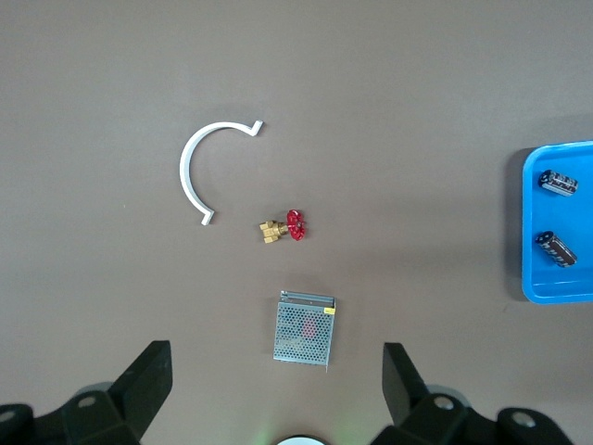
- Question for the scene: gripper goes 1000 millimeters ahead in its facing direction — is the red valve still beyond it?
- No
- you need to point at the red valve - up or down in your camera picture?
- Up in the wrist-cam view.
